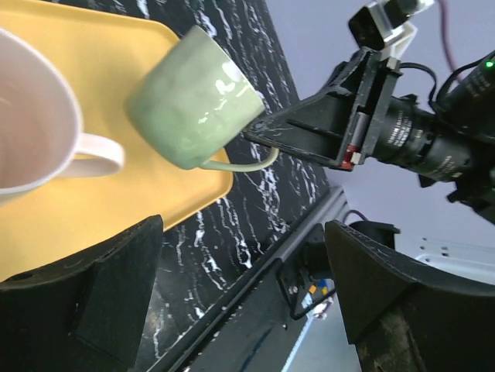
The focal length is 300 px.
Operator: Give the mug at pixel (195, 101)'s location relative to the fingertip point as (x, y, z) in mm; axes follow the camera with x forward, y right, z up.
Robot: [67, -36, 82]
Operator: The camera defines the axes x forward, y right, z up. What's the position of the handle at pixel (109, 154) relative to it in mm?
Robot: [192, -89, 22]
